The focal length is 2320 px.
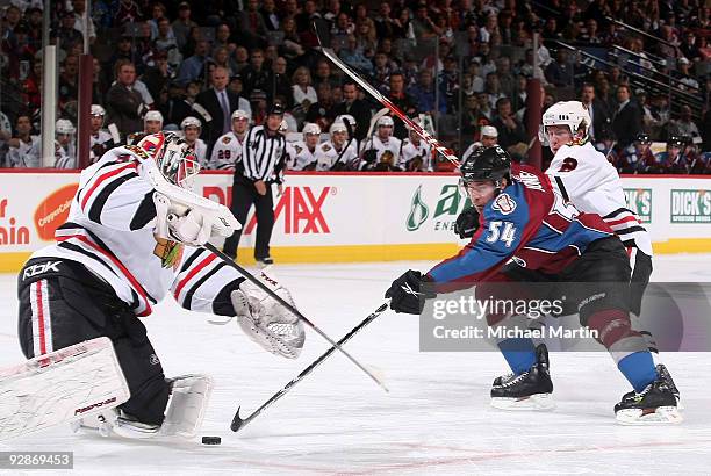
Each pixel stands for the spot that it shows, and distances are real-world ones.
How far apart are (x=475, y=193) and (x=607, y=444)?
1019 millimetres

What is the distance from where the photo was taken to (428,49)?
2061 cm

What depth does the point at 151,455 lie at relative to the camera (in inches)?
257

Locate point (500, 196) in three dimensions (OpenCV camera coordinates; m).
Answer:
(0.46, -0.13, 7.43)

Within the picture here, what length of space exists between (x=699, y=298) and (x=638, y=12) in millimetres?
13244

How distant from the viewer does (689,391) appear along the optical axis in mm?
8690

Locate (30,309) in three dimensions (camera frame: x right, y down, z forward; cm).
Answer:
(-91, 20, 652)

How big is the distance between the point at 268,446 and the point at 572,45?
18.3m

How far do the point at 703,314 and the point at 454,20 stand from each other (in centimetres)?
1136

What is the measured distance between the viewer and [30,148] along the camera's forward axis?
16317 mm

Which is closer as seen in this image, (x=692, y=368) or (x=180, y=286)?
(x=180, y=286)

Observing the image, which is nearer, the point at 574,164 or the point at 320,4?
the point at 574,164

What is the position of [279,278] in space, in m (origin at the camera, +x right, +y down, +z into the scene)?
(-0.52, 0.28, 15.98)

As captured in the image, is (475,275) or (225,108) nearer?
(475,275)

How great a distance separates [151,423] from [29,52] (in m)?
9.81

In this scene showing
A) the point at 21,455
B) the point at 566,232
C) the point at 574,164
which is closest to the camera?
the point at 21,455

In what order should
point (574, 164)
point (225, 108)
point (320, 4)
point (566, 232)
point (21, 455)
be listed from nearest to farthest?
point (21, 455), point (566, 232), point (574, 164), point (225, 108), point (320, 4)

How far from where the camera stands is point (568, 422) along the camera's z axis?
7.64 m

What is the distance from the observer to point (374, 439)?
23.2 ft

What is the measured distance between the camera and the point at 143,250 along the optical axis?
22.1 feet

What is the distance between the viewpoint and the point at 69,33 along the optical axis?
17057 millimetres

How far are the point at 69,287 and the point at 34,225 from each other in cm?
961

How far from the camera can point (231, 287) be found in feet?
23.4
